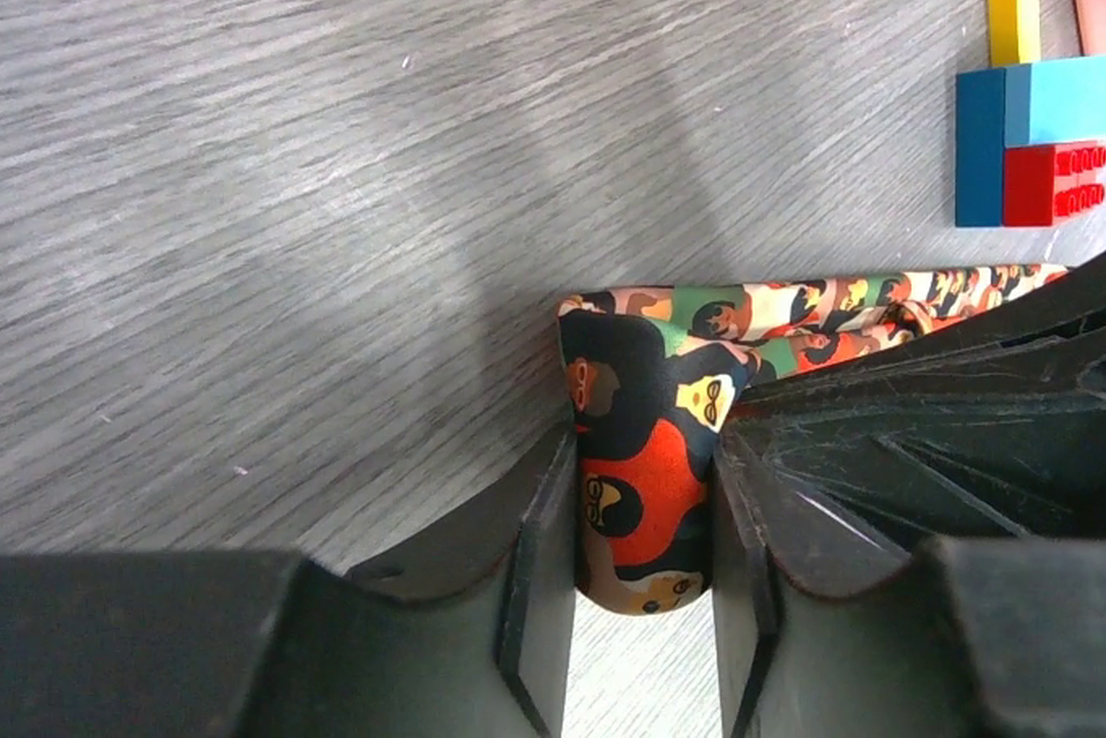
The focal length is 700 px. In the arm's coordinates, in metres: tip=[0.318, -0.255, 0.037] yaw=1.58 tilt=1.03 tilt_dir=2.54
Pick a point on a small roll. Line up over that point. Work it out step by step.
Small roll: at (644, 446)
Where the gripper would land: (571, 421)
Error right in the image ≈ -0.019 m (measured parallel to the ground, though from here the point appears right of the landing spot)
Error up in the image ≈ 0.004 m
Image right, in the arm's axes = (cos(yaw), sin(yaw)) = (cos(1.58), sin(1.58)) = (-0.009, 1.000)
Image up, in the arm's axes = (-sin(yaw), cos(yaw)) = (-1.000, -0.009)
Move = error right × image right + error up × image up = -0.019 × (-0.009, 1.000) + 0.004 × (-1.000, -0.009) = (-0.004, -0.019) m
New position = tip + move = (0.318, -0.255) + (-0.004, -0.019) = (0.314, -0.274) m
Distance to move = √((-0.004)² + (-0.019)²) = 0.019 m
Lined up before the move (within 0.02 m)? 0.019 < 0.02, so yes
